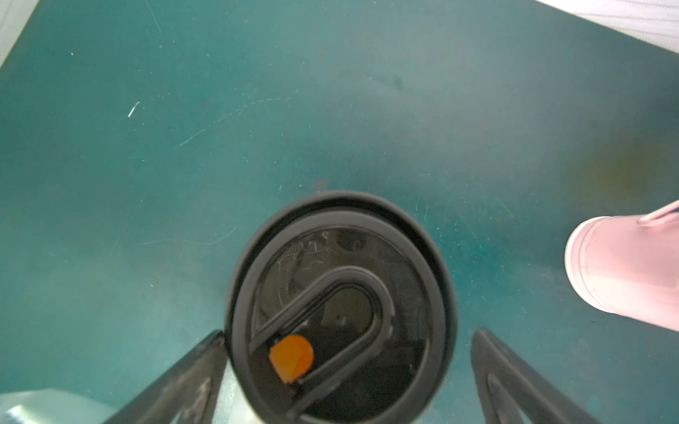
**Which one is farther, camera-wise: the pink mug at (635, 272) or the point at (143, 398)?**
the pink mug at (635, 272)

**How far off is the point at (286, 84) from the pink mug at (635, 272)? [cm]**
approx. 36.9cm

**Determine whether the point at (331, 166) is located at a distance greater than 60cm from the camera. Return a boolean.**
false

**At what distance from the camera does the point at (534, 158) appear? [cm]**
approx. 27.1cm

